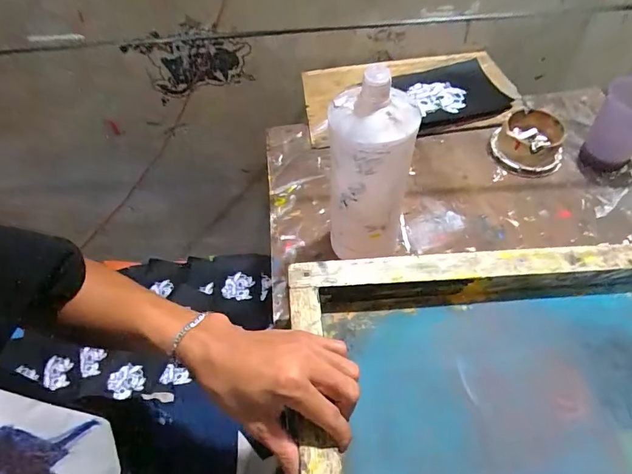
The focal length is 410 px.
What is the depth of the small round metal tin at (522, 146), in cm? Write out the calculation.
Edges: (489, 140), (564, 140)
Physical span ≈ 11.0 cm
Apparent span = 564 − 489 = 75 px
Depth = focal length × physical span ÷ apparent span = 410 × 11.0 ÷ 75 = 60.1 cm
